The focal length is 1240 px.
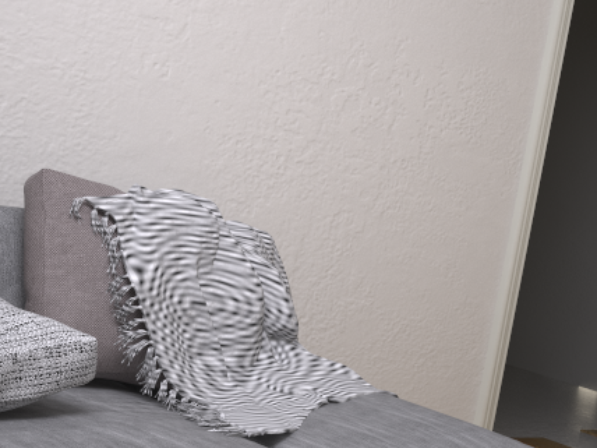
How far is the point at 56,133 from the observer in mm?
2804

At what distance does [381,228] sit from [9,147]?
44.3 inches

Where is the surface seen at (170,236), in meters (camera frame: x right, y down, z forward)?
(-0.25, 0.02, 2.45)

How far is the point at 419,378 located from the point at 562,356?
12.8 ft

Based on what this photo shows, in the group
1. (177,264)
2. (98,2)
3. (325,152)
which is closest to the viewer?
(177,264)

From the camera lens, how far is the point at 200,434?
2.05 meters

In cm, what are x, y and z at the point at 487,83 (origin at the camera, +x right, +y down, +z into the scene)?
(56, -42, 363)

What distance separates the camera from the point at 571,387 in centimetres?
707

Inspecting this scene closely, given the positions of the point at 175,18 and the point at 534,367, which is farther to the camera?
the point at 534,367

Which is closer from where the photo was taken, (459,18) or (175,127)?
(175,127)

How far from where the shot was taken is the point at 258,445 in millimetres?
2089

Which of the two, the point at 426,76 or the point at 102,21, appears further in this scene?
the point at 426,76

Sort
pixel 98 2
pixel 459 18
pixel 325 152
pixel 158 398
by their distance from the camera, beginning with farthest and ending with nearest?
pixel 459 18 > pixel 325 152 > pixel 98 2 > pixel 158 398

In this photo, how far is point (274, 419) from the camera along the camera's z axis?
2.23m

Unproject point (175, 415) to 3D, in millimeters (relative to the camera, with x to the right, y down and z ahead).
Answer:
(-216, 337, 2208)

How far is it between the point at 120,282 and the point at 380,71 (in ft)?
4.22

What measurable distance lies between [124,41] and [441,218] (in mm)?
1154

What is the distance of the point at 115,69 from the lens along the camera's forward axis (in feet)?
9.41

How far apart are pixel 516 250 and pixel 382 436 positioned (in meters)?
1.68

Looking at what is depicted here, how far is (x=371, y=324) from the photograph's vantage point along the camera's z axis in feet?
11.4

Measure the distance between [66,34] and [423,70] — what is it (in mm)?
1095

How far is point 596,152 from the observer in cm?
729

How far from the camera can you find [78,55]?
2809 millimetres
